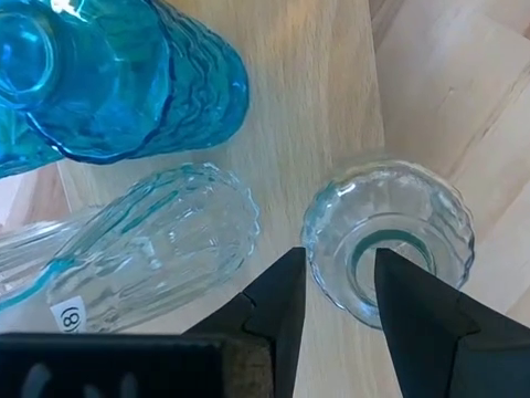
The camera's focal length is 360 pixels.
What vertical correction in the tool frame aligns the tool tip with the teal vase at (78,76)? Up by 5.4 cm
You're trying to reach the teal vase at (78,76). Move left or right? Left
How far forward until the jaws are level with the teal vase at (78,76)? Roughly 0.7 cm
